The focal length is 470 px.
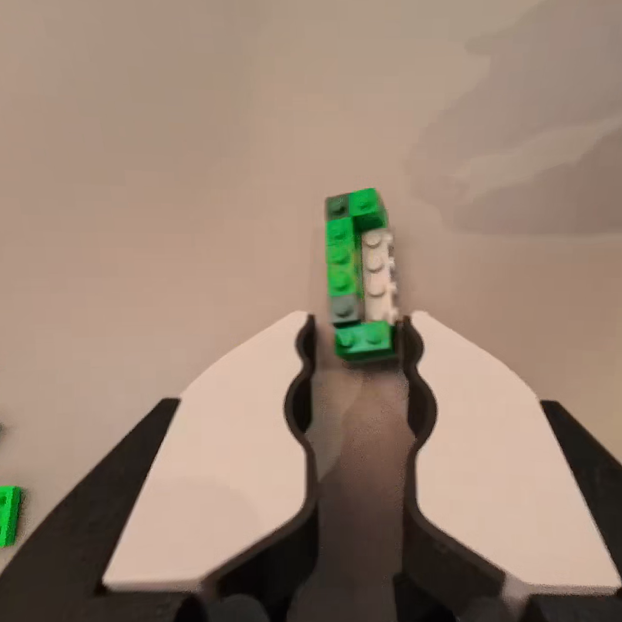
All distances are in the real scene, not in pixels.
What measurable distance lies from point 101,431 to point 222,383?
0.07 m

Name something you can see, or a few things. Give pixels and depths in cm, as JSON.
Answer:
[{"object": "half-built strip", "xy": [362, 276], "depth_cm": 14.3}]

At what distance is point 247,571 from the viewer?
64 millimetres

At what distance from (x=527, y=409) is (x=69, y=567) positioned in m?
0.08

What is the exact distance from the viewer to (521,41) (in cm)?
17.8

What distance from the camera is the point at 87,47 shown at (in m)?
0.21

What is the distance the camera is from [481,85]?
0.569 feet

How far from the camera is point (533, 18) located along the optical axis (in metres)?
0.18

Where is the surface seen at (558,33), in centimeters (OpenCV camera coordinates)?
(9.4, -10.2, 17.7)

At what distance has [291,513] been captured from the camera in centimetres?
7.0

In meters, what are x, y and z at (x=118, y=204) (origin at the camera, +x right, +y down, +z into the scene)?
(-0.065, -0.035, 0.177)

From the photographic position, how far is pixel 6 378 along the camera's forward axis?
159mm

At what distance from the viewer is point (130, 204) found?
17.6cm
